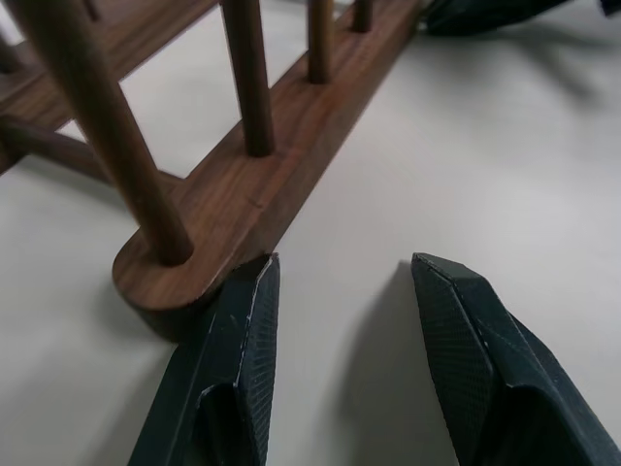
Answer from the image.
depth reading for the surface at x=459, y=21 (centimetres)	19.0
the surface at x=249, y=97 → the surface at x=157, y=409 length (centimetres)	7.6
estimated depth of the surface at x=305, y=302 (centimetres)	10.6
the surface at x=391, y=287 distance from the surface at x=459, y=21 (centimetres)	15.6
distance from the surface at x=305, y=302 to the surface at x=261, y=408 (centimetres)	3.6
